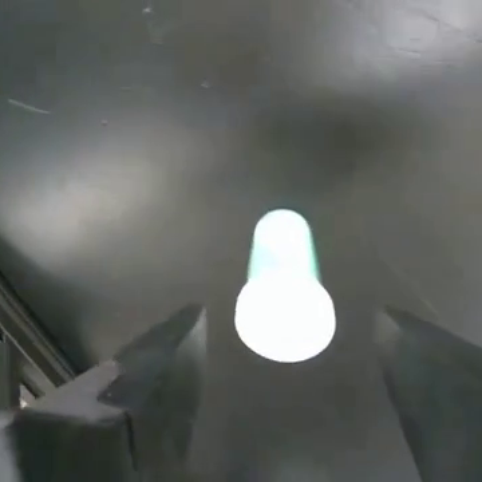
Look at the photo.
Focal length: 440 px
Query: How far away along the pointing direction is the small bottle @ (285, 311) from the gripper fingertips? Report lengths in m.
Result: 0.007
